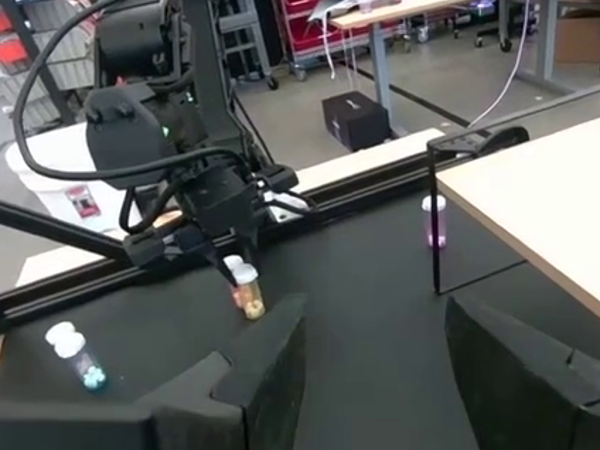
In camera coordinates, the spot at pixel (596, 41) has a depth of 302.1 centimeters.
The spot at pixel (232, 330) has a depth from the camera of 50.9 centimeters.
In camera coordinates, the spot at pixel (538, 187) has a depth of 35.7 centimeters.
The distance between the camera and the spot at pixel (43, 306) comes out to 60.3 centimeters.
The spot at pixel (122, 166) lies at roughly 36.6 centimeters from the camera.
